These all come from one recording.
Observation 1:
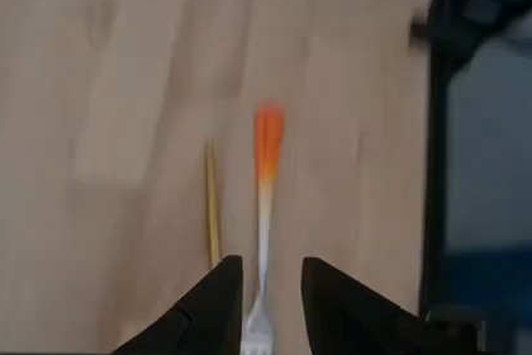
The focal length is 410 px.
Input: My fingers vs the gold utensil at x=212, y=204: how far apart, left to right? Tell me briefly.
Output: 0.030 metres left or so.
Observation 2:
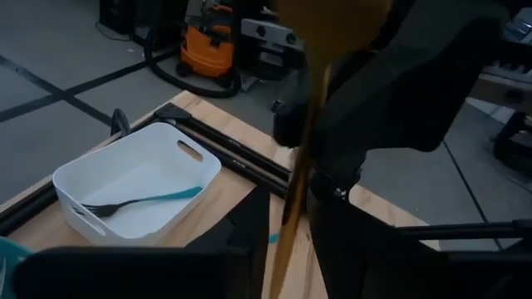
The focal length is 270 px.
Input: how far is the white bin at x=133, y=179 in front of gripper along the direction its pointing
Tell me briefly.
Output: Roughly 0.304 metres ahead of the tips.
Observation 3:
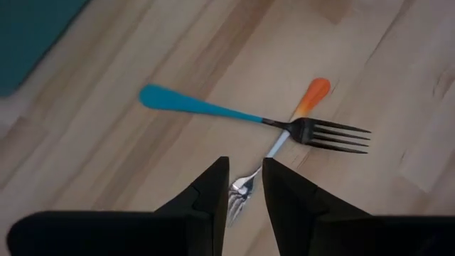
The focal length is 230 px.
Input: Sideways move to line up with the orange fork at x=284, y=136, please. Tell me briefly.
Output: Looks like 0.042 metres right.
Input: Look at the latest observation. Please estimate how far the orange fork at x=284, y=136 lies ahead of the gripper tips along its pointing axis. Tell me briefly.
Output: The orange fork at x=284, y=136 is 0.108 metres ahead.
